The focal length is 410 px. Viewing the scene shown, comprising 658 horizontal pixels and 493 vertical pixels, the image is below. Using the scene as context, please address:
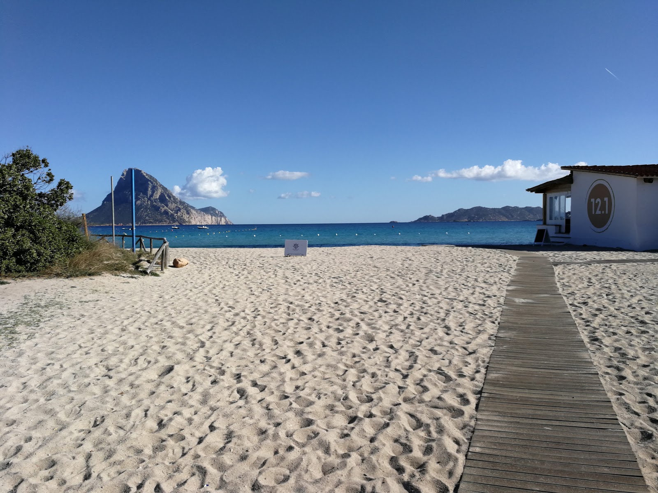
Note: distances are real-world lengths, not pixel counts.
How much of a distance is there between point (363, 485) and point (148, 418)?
193cm

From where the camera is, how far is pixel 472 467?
8.83ft

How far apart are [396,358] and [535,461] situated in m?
2.03

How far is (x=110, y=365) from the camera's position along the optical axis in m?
4.56

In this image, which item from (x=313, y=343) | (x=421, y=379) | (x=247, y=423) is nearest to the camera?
(x=247, y=423)

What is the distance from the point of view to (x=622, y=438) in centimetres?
294

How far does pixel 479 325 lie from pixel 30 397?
5.33 m

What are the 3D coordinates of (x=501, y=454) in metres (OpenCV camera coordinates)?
(1.19, 1.43, 2.81)

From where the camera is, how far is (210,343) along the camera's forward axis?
17.3ft

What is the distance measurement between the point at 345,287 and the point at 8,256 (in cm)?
790

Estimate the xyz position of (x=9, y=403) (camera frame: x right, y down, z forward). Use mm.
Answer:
(-2878, 1418, 3689)

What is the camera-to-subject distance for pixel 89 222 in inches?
556

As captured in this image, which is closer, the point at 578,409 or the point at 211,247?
the point at 578,409

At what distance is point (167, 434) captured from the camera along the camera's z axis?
125 inches

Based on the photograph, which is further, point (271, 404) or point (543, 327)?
point (543, 327)

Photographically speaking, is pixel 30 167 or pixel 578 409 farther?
pixel 30 167

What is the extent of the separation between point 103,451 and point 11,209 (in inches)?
358

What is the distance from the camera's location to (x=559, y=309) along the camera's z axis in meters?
6.57

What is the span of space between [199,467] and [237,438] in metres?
0.39

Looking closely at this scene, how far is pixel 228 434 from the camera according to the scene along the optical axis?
3.16 metres

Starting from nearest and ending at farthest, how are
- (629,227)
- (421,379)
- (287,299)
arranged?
(421,379), (287,299), (629,227)

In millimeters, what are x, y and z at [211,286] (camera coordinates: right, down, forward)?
(-2786, 939, 9680)

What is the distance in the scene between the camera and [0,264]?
9.47 metres
